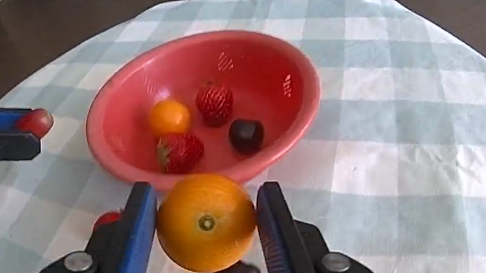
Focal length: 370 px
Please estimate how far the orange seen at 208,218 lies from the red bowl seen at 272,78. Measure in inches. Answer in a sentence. The estimated distance from the red bowl seen at 272,78 to the orange seen at 208,218 is 9.8 inches.
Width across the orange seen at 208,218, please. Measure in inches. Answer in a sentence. A gripper closing on the orange seen at 208,218 needs an opening of about 1.2 inches.
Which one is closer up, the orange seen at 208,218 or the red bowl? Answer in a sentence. Checking the orange seen at 208,218 against the red bowl, the one with less depth is the orange.
